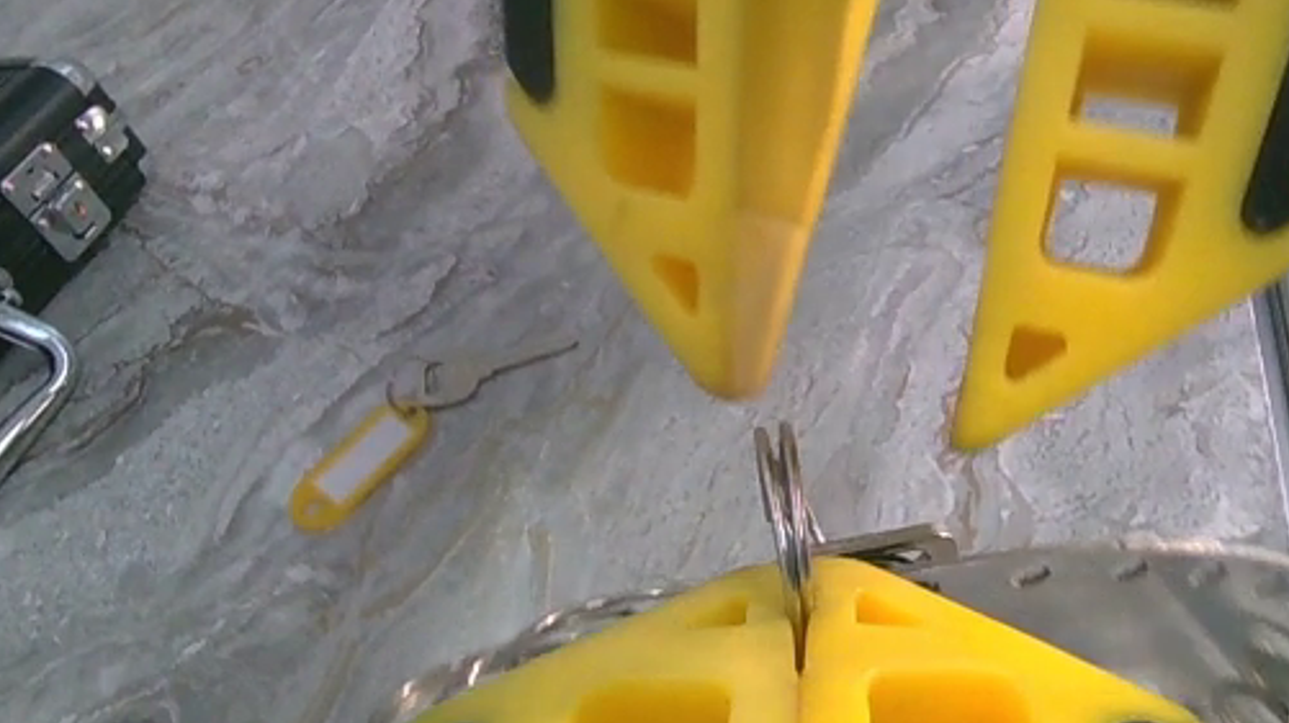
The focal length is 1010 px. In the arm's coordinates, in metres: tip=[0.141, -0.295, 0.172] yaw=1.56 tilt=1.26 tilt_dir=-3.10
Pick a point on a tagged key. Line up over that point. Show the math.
Tagged key: pixel (364, 466)
Where the gripper would land: below the picture
Offset right in the picture ≈ -0.156 m
Offset up in the picture ≈ 0.132 m
Picture right, in the arm's axes = (cos(yaw), sin(yaw)) = (cos(1.56), sin(1.56)) = (0.011, 1.000)
Picture up, in the arm's axes = (-sin(yaw), cos(yaw)) = (-1.000, 0.011)
Move = offset right × picture right + offset up × picture up = -0.156 × (0.011, 1.000) + 0.132 × (-1.000, 0.011) = (-0.134, -0.155) m
Target = tip + move = (0.141, -0.295) + (-0.134, -0.155) = (0.007, -0.450) m
Length of the move = √((-0.134)² + (-0.155)²) = 0.205 m
Lined up already (within 0.02 m)? 0.205 ≥ 0.02, so no
